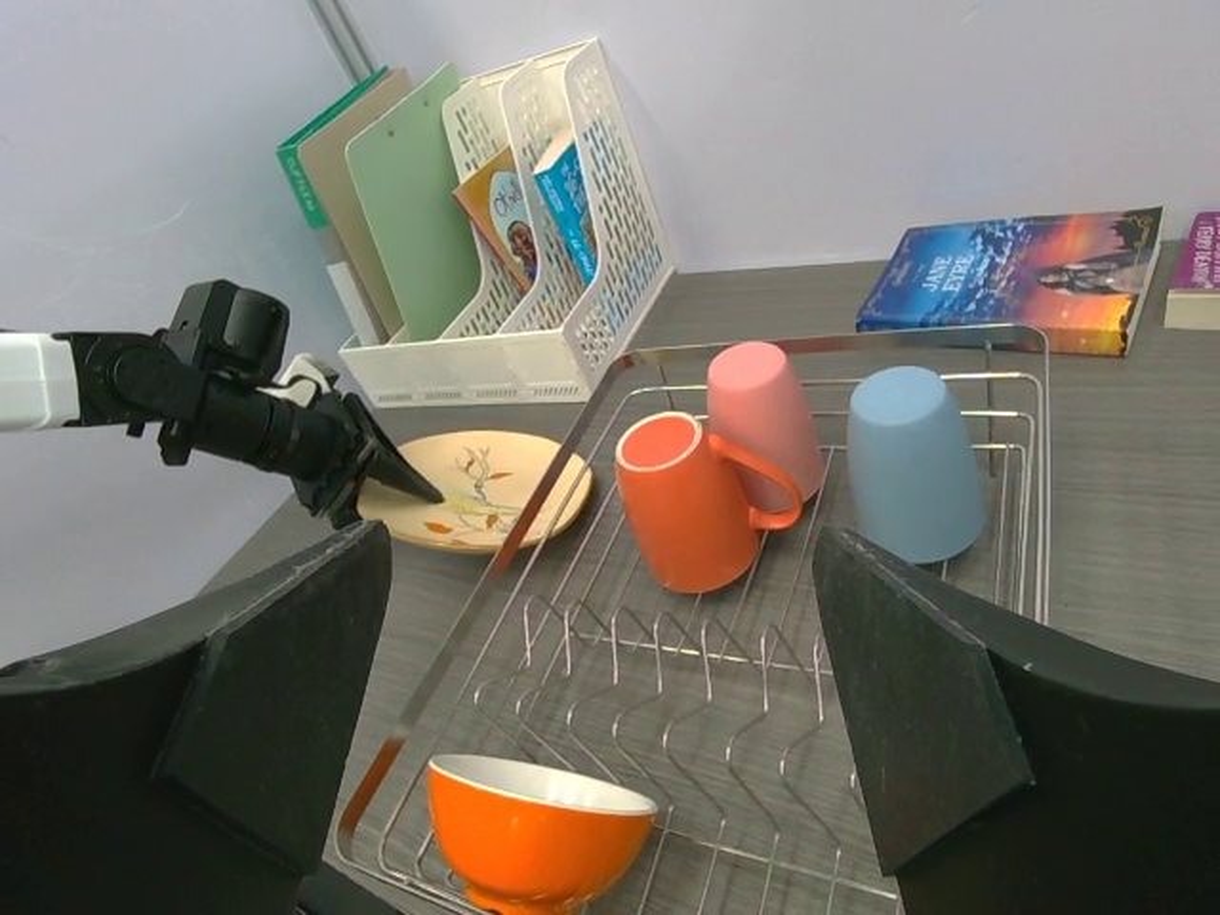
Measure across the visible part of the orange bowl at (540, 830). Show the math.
Real size ≈ 9.6 cm
Opposite edges: (432, 824), (635, 858)
Apparent size = √((635 − 432)² + (858 − 824)²) = 206 px
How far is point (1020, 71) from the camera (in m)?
0.61
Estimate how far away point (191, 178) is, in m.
0.77
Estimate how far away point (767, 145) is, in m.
0.75
